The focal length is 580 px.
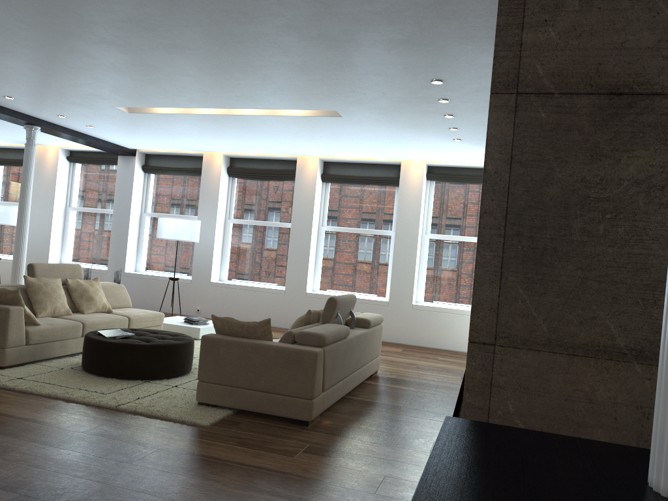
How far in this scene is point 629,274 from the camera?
2173mm

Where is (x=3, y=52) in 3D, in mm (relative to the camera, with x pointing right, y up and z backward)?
(-3198, 1916, -5599)

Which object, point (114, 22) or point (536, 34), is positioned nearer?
point (536, 34)

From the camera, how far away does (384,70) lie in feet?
16.7

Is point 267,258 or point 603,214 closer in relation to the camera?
point 603,214

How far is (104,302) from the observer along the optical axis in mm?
7045

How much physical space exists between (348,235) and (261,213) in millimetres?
1735

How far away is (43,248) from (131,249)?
1.96m

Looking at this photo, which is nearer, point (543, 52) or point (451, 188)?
point (543, 52)

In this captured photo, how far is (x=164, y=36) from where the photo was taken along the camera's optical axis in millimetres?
4772

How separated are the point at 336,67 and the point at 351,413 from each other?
303 centimetres

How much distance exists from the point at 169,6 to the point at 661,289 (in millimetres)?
3651

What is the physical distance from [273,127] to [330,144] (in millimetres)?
1121

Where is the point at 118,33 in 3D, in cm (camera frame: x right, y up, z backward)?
(-179, 180, -479)

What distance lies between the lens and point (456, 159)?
352 inches

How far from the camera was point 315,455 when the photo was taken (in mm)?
3812

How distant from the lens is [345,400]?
5360 mm

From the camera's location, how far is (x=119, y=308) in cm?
755

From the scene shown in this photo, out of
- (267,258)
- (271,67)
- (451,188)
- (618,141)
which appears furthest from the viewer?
(267,258)

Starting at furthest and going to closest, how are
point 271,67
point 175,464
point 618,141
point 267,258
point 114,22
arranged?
point 267,258 > point 271,67 > point 114,22 > point 175,464 > point 618,141

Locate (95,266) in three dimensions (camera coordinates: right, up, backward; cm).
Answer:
(-478, -32, -1160)

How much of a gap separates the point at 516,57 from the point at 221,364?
329 centimetres

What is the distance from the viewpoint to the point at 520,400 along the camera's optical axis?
7.43 feet
